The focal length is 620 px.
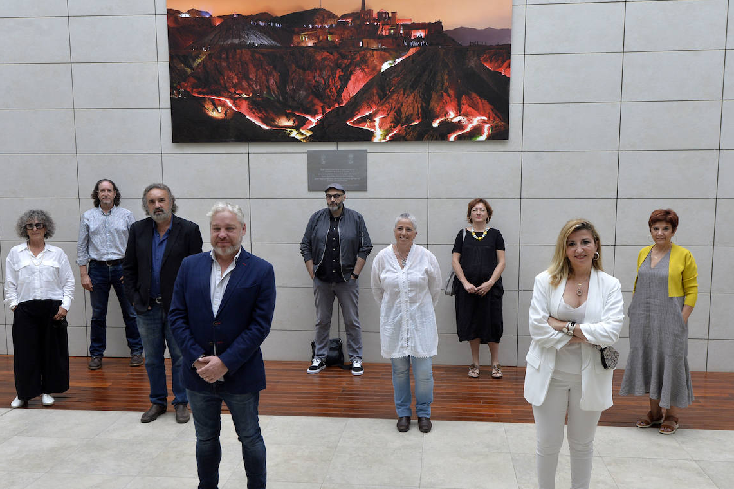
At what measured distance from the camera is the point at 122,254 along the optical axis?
625 cm

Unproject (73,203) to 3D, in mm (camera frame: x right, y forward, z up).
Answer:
(-3103, 6518, 430)

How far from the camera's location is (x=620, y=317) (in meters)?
2.86

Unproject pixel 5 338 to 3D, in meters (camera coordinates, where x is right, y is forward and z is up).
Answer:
(-3.96, 6.69, -1.03)

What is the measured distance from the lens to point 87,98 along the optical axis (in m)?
6.42

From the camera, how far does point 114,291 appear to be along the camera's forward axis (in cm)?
648

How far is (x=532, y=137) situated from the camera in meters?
6.15

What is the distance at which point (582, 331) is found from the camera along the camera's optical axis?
2.80 metres

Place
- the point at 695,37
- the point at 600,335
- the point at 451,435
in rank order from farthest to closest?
the point at 695,37 → the point at 451,435 → the point at 600,335

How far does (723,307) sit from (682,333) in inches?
84.9

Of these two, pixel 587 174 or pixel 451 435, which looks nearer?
pixel 451 435

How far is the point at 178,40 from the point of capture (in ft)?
20.7

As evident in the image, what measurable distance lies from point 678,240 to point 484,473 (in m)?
3.56

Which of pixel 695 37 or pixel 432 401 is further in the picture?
pixel 695 37

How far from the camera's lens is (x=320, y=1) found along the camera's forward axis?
20.3ft

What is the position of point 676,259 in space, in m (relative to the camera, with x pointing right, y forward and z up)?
(2.16, 4.38, -0.11)

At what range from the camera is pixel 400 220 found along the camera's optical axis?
4.49 meters

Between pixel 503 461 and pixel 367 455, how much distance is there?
0.87 metres

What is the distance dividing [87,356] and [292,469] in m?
3.89

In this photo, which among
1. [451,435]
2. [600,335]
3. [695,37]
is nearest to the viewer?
[600,335]

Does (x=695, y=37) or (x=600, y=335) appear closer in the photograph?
(x=600, y=335)

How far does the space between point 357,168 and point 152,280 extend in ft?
8.43

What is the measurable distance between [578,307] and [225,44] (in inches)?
186
